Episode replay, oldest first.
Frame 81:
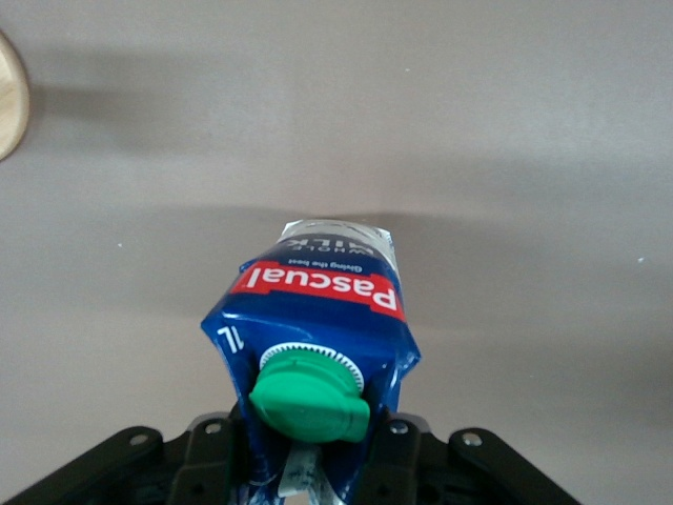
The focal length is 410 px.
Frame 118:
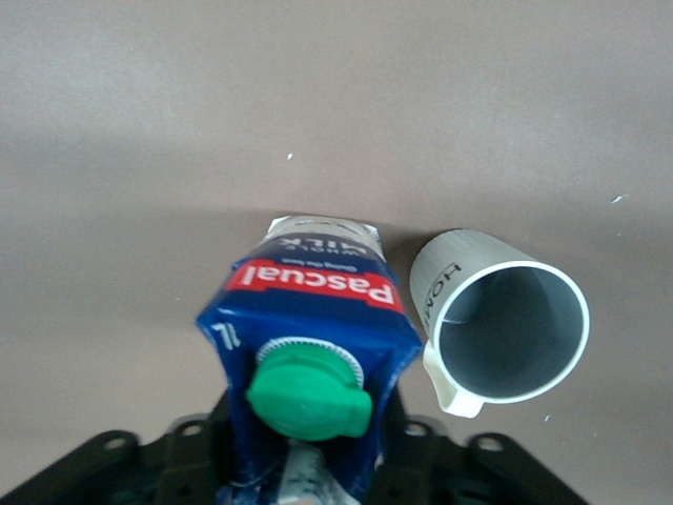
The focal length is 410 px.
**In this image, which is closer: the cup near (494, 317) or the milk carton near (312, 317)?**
The milk carton.

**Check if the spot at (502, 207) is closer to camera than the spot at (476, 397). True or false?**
False

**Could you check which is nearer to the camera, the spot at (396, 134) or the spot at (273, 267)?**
It looks like the spot at (273, 267) is nearer.

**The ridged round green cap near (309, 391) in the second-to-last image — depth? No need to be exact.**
Somewhere near 0.11 m.

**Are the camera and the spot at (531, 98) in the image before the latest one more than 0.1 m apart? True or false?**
True

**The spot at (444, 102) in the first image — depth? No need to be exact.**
I'd estimate 0.32 m.

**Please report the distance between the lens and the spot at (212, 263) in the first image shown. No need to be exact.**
0.35 m.

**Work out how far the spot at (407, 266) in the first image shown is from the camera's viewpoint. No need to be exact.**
0.35 m.

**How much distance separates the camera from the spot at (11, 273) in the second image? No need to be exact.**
0.30 m, roughly.

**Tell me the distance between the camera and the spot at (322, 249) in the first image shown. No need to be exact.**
I'd say 0.16 m.

